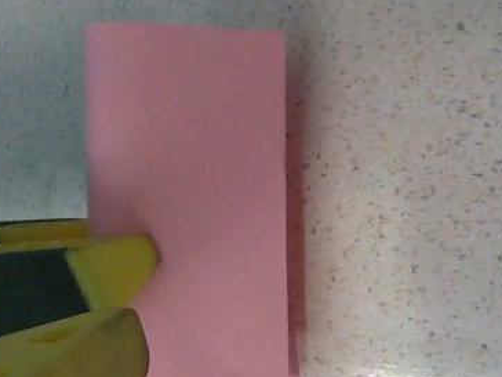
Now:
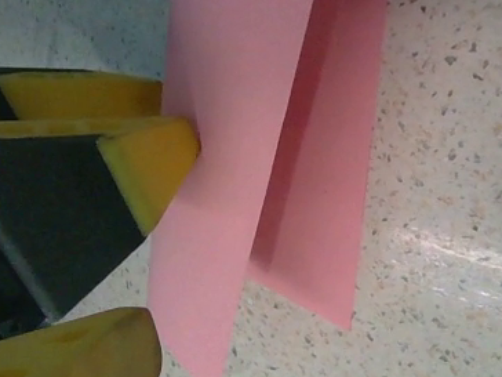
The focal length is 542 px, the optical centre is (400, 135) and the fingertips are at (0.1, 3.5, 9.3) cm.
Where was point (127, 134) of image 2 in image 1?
[90, 247]
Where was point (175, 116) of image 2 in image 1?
[132, 233]
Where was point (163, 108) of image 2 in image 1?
[108, 230]
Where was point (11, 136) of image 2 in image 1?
out of view
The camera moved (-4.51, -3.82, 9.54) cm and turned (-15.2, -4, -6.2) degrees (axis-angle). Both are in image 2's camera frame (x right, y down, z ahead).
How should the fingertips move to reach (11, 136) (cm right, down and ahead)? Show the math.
Same point in image 1: out of view, so can't triangulate
Estimated depth ≈ 15.1 cm
Right of the camera ≈ -11.0 cm
Down from the camera ≈ 0.0 cm
Offset = (right, down, depth) - fingertips = (-11.0, 0.0, 15.1) - (0.1, 3.5, 9.3) = (-11.1, -3.5, 5.8) cm
Between the fingers? no
